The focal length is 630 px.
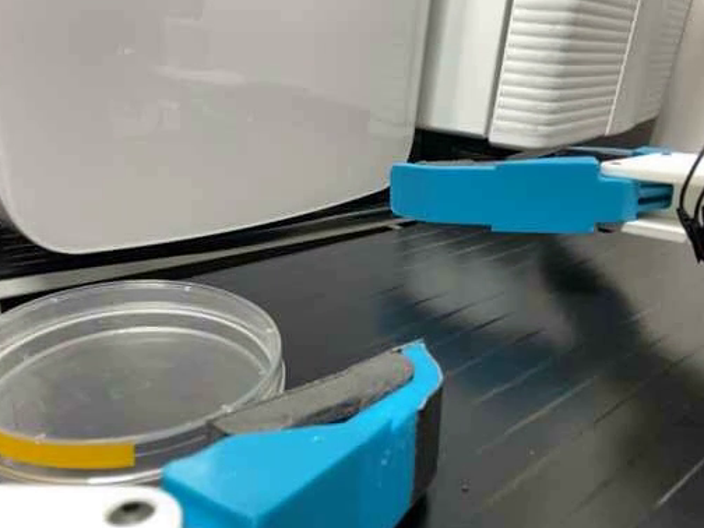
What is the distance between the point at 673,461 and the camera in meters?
0.19

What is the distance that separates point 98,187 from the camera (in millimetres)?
270

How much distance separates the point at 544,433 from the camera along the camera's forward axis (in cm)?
20.2

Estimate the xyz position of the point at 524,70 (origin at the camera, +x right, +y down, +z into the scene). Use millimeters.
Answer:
(112, -125, 415)

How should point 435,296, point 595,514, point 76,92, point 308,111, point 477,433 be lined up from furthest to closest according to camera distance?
point 308,111, point 435,296, point 76,92, point 477,433, point 595,514

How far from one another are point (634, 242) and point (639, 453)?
0.23 m

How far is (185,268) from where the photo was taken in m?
0.32

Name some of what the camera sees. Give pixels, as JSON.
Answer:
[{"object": "yellow strip", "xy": [48, 449]}]

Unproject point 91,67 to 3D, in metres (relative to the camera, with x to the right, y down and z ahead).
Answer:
(-0.103, -0.078, 0.252)

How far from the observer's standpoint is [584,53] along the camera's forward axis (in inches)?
16.88

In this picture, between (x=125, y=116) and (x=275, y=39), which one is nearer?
(x=125, y=116)

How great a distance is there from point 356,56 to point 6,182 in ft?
0.66

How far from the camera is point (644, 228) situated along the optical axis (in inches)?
10.91

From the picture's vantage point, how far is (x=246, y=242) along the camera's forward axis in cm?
34.8

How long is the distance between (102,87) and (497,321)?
0.19 metres

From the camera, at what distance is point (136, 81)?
267mm

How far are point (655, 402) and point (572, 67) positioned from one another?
26.7 centimetres

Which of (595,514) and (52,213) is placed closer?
(595,514)
